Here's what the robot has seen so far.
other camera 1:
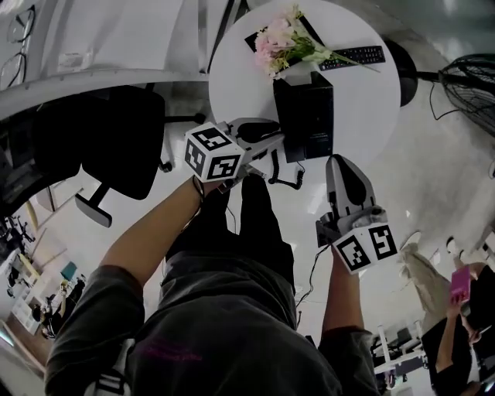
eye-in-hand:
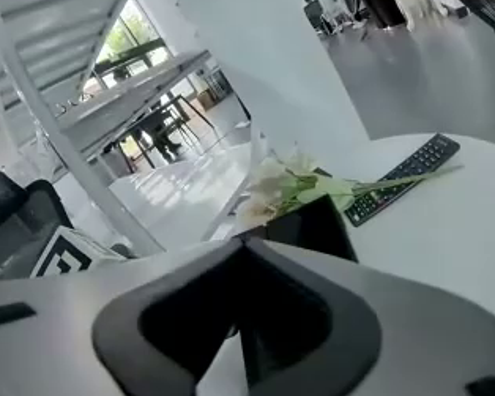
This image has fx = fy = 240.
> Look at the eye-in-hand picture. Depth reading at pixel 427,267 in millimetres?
210 mm.
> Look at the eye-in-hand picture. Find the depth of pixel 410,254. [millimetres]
230 mm.
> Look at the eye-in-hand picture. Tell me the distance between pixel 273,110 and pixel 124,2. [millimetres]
828 mm.
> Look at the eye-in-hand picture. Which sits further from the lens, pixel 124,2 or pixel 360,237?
Pixel 124,2.
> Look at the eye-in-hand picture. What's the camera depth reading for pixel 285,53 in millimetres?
504 mm.
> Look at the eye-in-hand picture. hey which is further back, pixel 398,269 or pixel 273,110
Pixel 273,110.
